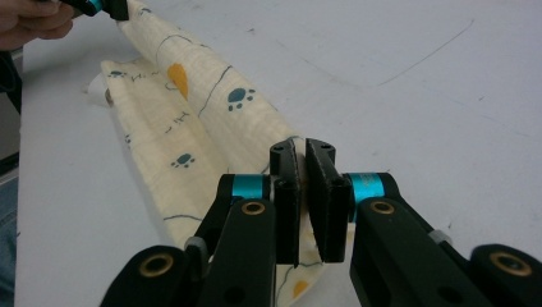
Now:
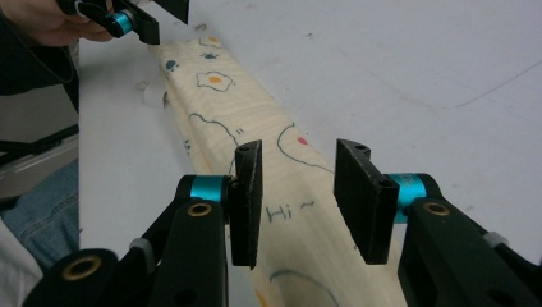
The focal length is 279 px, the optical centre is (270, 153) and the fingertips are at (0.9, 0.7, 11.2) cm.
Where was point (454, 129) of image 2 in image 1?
[377, 105]
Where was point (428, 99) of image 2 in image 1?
[355, 79]
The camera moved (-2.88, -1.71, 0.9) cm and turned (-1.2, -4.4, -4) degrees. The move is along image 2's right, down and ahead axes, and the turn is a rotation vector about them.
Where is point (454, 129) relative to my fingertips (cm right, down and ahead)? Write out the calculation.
Match in image 1: (377, 105)
Lens distortion: small
Without the rotation = (377, 105) rotated by (1.2, 4.4, 4) degrees = (406, 106)
Disparity in x = 406 - 454 = -48 px
Pixels from centre = 406 - 270 = 136 px
Depth = (focal length · move right - pixels from centre · move ahead) / disparity = (279 · (-2.88) - 136 · 0.9) / (-48) = (-803.52 - 122.4) / (-48) = -925.92 / (-48) = 19.3 cm
Right of the camera ≈ 12.9 cm
Down from the camera ≈ -1.6 cm
From the fingertips = (right, down, depth) - fingertips = (12.9, -1.6, 19.3) - (0.9, 0.7, 11.2) = (12.0, -2.3, 8.1) cm
Between the fingers? no
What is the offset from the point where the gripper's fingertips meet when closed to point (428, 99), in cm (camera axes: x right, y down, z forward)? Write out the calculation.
Match in image 1: (355, 79)
Lens distortion: small
Without the rotation = (355, 79) rotated by (1.2, 4.4, 4) degrees = (385, 78)
Disparity in x = 385 - 428 = -43 px
Pixels from centre = 385 - 270 = 115 px
Depth = (focal length · move right - pixels from centre · move ahead) / disparity = (279 · (-2.88) - 115 · 0.9) / (-43) = (-803.52 - 103.5) / (-43) = -907.02 / (-43) = 21.1 cm
Right of the camera ≈ 12.1 cm
Down from the camera ≈ -4.1 cm
From the fingertips = (right, down, depth) - fingertips = (12.1, -4.1, 21.1) - (0.9, 0.7, 11.2) = (11.2, -4.8, 9.9) cm
Between the fingers? no
